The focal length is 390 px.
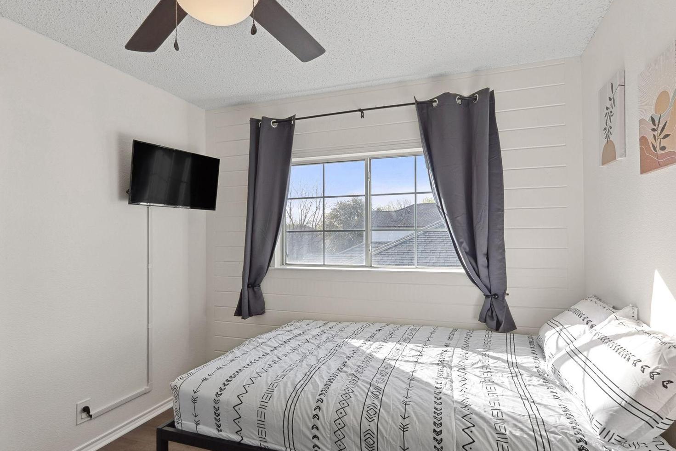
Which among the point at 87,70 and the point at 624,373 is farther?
the point at 87,70

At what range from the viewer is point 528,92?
9.44 feet

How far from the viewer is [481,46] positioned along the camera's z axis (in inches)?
103

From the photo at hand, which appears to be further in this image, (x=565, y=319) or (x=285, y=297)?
(x=285, y=297)

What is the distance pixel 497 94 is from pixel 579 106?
55 centimetres

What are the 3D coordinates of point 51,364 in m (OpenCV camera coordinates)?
(-1.79, 0.87, 2.39)

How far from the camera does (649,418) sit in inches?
48.1

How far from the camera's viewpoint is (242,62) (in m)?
2.82

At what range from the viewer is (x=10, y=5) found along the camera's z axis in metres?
2.16

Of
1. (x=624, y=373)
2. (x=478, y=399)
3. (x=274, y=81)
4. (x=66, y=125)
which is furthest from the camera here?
(x=274, y=81)

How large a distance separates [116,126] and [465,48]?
254cm

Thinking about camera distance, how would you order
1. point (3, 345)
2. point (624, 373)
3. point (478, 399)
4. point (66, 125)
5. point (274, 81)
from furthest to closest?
1. point (274, 81)
2. point (66, 125)
3. point (3, 345)
4. point (478, 399)
5. point (624, 373)

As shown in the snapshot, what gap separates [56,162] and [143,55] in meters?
0.91

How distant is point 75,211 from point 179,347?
1.48 meters

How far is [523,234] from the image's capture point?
9.33 ft

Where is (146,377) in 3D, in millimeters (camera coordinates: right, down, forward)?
(-1547, 1233, 3072)

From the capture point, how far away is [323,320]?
10.9ft

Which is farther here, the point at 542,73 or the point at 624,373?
the point at 542,73

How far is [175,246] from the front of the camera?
136 inches

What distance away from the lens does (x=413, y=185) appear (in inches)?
127

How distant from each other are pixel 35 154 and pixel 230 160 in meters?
1.57

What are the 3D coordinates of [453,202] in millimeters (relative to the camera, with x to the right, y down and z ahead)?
(857, -166, 2895)

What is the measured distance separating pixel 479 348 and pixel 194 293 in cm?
256
